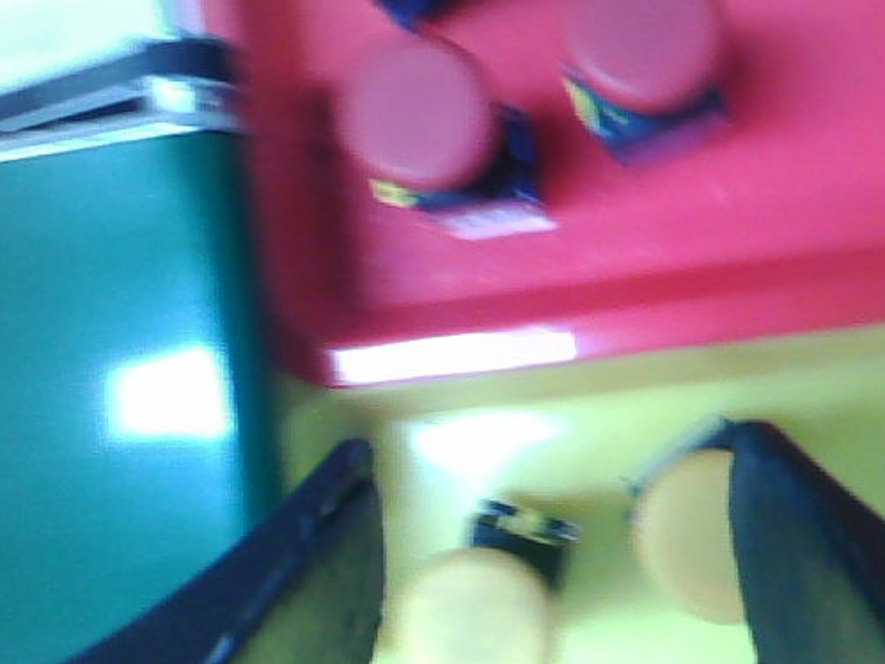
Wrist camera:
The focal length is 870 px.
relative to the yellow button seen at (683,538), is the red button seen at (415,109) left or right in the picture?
Left.
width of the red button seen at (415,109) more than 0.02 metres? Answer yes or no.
Yes.
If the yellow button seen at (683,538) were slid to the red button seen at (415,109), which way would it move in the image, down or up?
Up.
